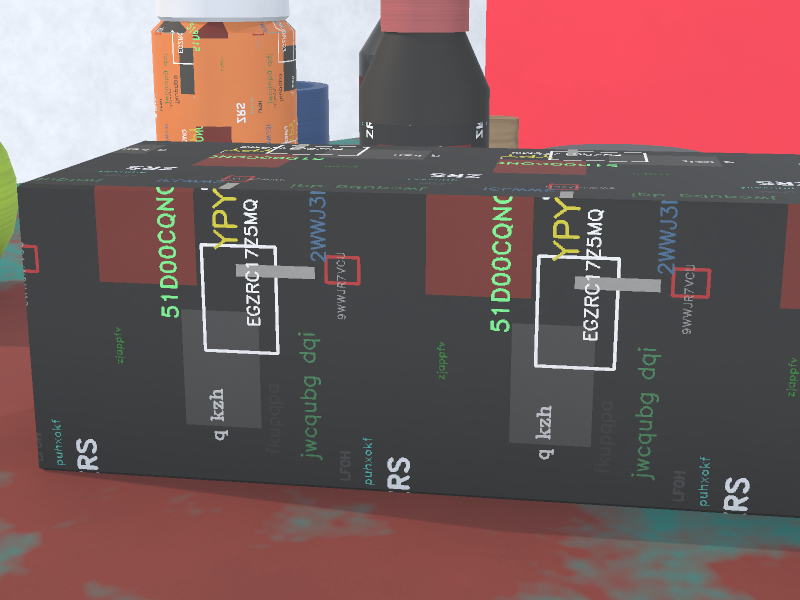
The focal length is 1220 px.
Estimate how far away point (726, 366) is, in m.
0.247
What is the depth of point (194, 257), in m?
0.259
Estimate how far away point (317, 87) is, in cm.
72.2
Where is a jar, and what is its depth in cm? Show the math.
Position in the image: (225, 71)
Edge pixels: (153, 72), (295, 72)
Size in pixels = 295 - 153 = 142 px
Real size ~ 6.9 cm
Distance from the camera = focal length * real size / size in pixels = 1220 * 6.9 / 142 = 59.3 cm
